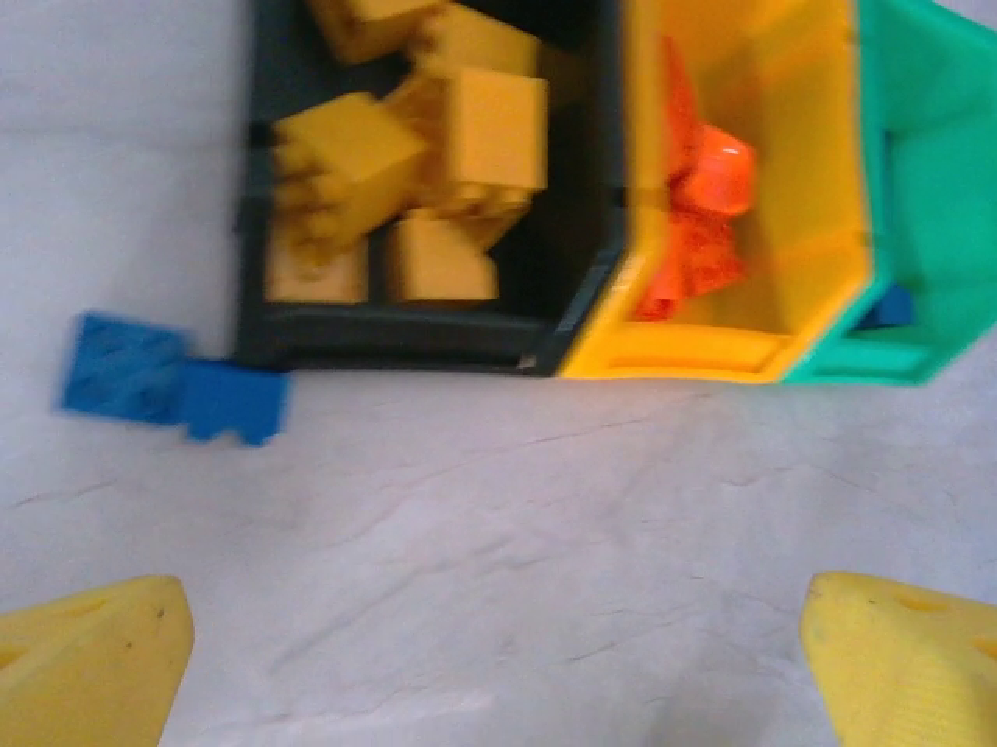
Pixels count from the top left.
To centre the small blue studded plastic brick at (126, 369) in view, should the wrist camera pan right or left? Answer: Left
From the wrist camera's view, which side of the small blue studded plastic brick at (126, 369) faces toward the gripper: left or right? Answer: Right
